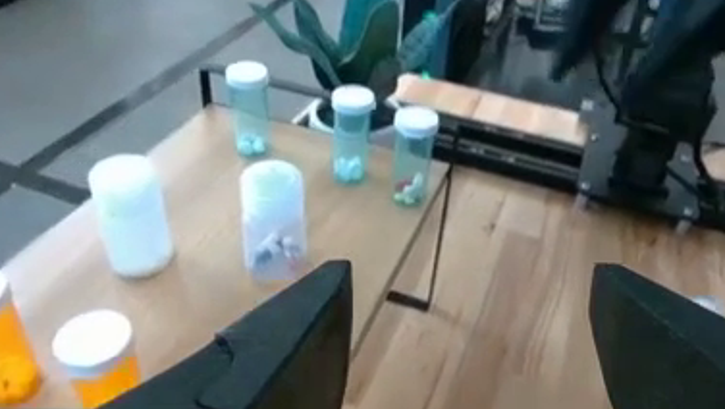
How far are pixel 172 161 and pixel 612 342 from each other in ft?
1.283

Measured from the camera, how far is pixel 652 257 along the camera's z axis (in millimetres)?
592

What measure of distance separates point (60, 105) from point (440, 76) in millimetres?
1487

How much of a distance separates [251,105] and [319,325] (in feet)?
1.196

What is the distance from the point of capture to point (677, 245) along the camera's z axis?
60.6cm

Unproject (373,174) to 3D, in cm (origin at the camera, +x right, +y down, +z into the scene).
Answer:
(0.8, -2.1, 43.1)

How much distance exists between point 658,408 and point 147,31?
3.199m

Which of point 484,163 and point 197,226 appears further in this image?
point 484,163

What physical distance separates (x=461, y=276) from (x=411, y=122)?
9.05 inches

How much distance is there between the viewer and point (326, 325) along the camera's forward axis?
0.084 meters

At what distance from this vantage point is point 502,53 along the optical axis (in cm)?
262.5

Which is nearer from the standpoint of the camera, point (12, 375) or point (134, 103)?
point (12, 375)

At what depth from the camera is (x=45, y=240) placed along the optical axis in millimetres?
377

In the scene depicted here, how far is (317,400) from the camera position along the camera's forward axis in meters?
0.082

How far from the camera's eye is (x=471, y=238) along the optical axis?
611 mm

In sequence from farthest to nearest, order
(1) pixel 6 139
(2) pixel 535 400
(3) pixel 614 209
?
1. (1) pixel 6 139
2. (3) pixel 614 209
3. (2) pixel 535 400

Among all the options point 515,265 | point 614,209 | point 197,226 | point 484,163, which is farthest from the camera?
point 484,163

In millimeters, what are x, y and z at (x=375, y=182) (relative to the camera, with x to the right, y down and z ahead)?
(10, -15, 425)

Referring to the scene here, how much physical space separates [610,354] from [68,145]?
2.396 m

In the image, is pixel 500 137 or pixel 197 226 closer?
pixel 197 226

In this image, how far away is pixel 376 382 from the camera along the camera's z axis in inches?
18.73

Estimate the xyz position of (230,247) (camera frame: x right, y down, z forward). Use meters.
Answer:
(-0.075, 0.025, 0.371)

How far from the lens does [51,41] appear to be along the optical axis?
9.436 ft
